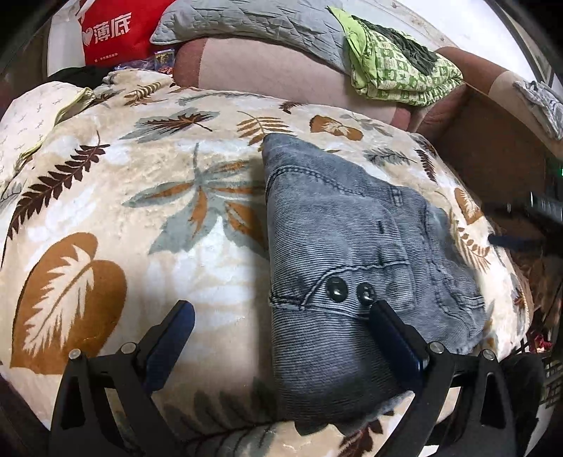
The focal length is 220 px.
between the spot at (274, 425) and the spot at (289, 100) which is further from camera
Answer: The spot at (289, 100).
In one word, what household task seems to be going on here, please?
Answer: Folding
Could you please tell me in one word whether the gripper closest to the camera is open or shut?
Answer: Open
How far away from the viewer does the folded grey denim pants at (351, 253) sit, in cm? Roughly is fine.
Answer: About 12 cm.
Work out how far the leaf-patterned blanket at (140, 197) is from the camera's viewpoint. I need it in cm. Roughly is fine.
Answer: About 17 cm.
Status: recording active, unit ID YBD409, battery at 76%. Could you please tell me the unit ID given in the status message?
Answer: The unit ID is YBD409.
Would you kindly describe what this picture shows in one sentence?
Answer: A grey denim garment lies on a leaf-patterned cloth in front of black gripper fingers, with other fabrics and a red bag in the background.
